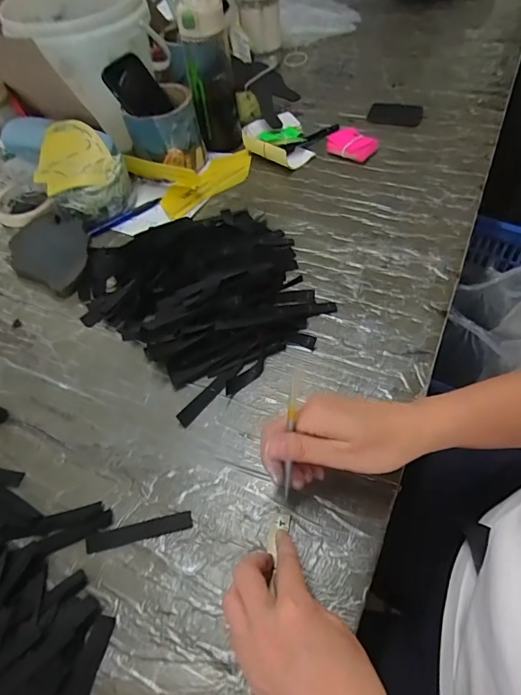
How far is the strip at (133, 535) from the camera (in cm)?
37.7
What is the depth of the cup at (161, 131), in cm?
67.3
